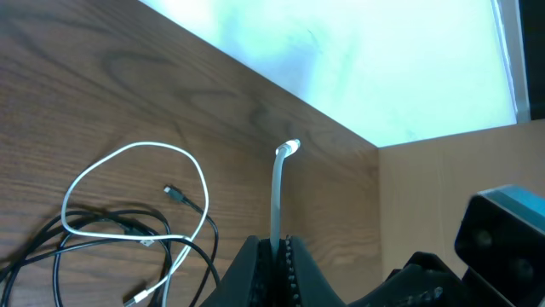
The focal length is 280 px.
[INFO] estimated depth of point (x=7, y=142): 25.7 centimetres
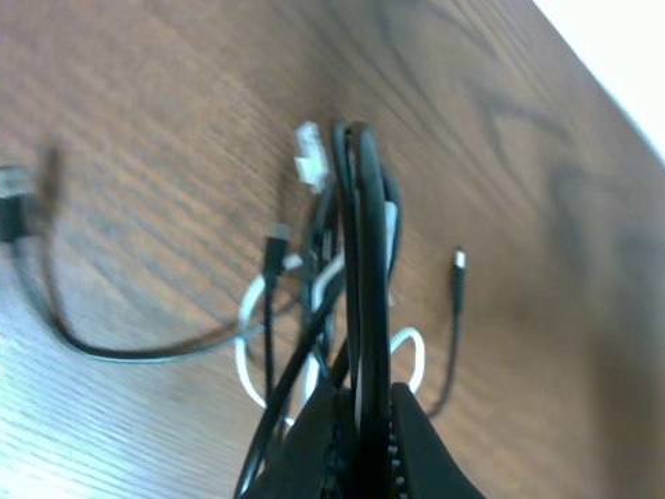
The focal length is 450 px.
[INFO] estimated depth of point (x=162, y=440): 26.2 centimetres
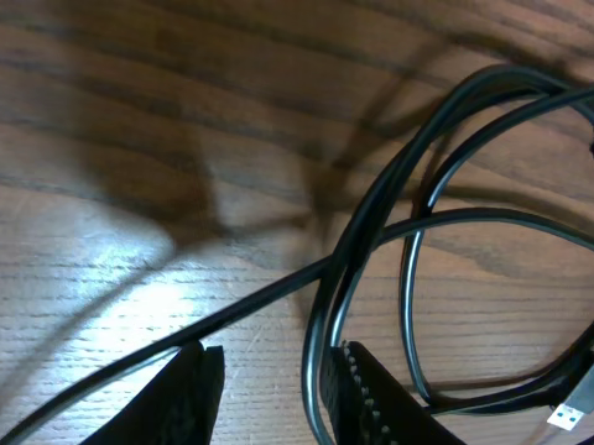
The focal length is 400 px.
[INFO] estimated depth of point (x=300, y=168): 11.1 centimetres
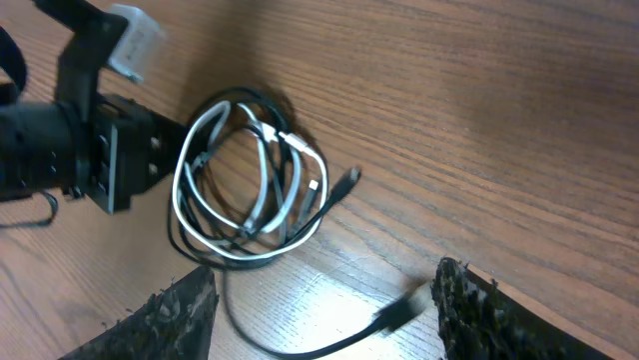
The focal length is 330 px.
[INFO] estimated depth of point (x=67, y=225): 39.5 centimetres
